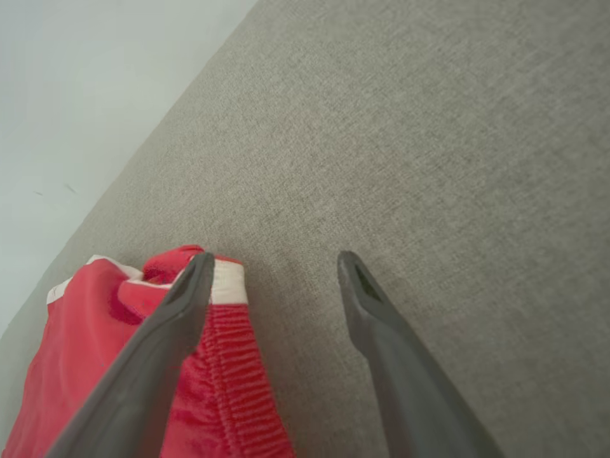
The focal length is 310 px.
(1) What's the camera's distance to the spot at pixel column 556, row 115 in mm? A rough figure will do. Tell me briefly.
Solution: Approximately 98 mm.
(2) depth of the spot at pixel column 394, row 145
Answer in mm. A rough figure will do. Tell me briefly.
Solution: 130 mm from the camera.
(3) what is distance of the bare grey woven cushion at column 451, row 159 to the camera
Answer in mm. A rough figure will do. Tell me briefly.
Solution: Roughly 114 mm.
(4) I'd like the distance from the camera to the spot at pixel column 196, row 221. Answer in mm. A rough figure will do. Tell me briefly.
Solution: 196 mm from the camera.
(5) Ranking the spot at pixel column 402, row 227 and the spot at pixel column 362, row 285 by distance from the camera, which comes out farther? Answer in a sentence.
Solution: The spot at pixel column 402, row 227 is the more distant one.
